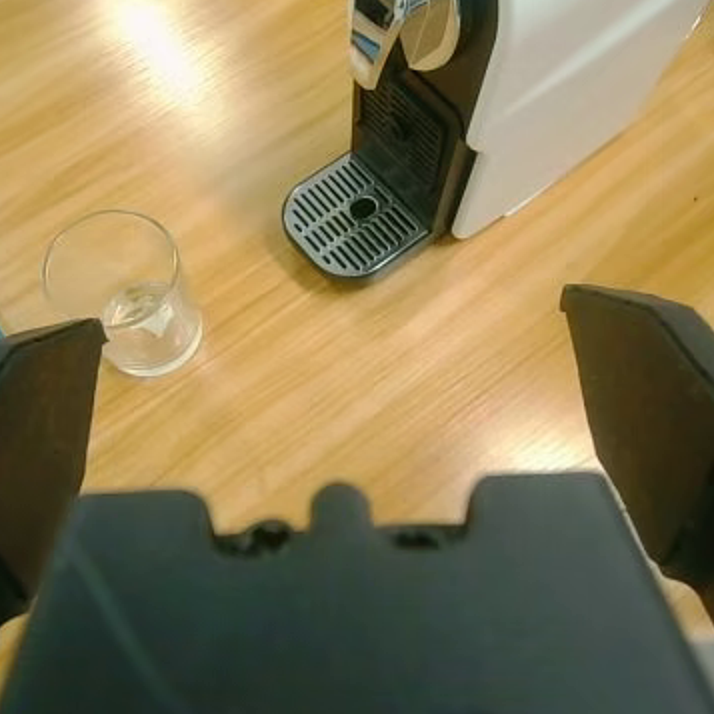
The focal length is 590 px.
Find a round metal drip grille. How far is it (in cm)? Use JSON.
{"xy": [343, 217], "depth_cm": 39.5}
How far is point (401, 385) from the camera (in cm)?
37.9
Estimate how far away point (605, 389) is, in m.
0.11
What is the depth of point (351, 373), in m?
0.38
